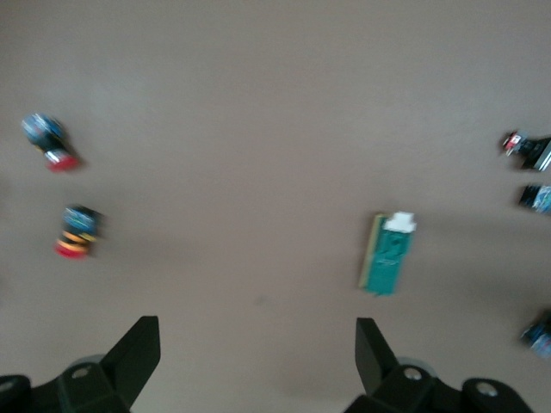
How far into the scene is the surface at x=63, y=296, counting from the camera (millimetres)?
Looks like 542 mm.
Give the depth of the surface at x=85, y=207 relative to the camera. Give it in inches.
Roughly 20.3 in.
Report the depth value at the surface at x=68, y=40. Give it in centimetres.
The depth is 47.9 cm.
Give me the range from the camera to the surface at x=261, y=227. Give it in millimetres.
I'd estimate 527 mm.
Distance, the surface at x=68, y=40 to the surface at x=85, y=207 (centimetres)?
Just about 24.5 cm.
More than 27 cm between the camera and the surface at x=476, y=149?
yes
